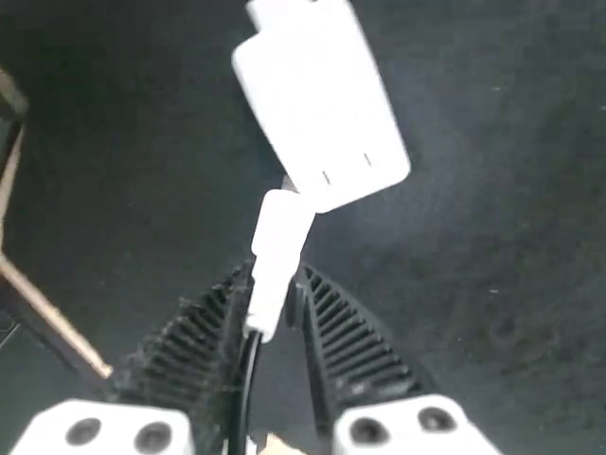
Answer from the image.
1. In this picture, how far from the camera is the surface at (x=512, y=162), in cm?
13.1 centimetres.
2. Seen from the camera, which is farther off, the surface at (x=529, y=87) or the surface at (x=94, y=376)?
The surface at (x=94, y=376).
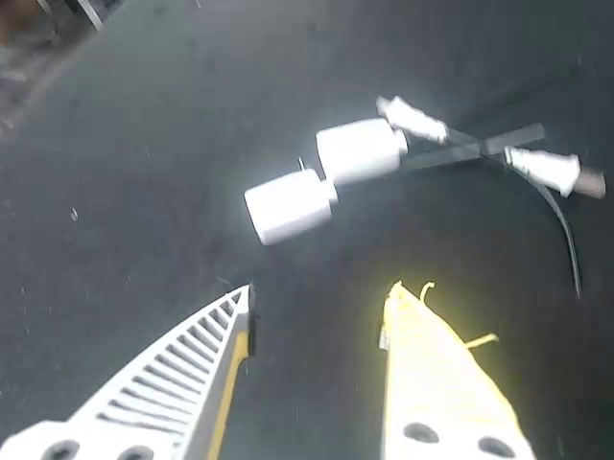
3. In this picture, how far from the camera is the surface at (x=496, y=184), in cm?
25.2 centimetres.
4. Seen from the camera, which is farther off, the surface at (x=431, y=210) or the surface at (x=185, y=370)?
The surface at (x=431, y=210).
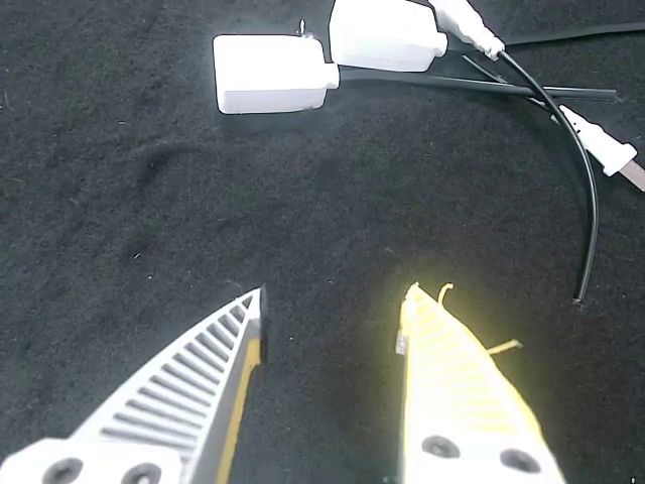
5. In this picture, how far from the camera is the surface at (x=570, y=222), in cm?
20.6 centimetres.
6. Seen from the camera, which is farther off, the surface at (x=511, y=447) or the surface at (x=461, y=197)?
The surface at (x=461, y=197).
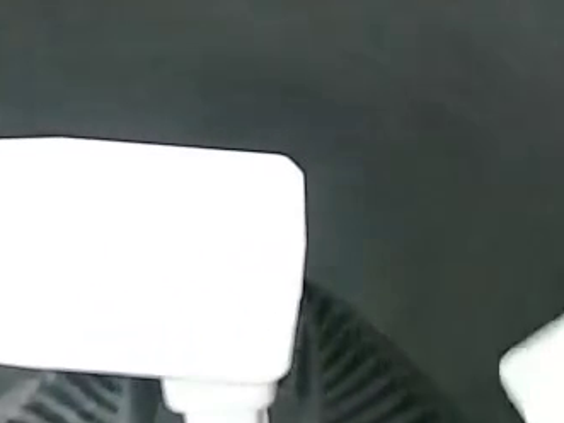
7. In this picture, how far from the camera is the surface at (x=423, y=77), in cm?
15.6 centimetres.
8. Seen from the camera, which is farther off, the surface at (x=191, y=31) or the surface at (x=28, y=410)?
The surface at (x=191, y=31).
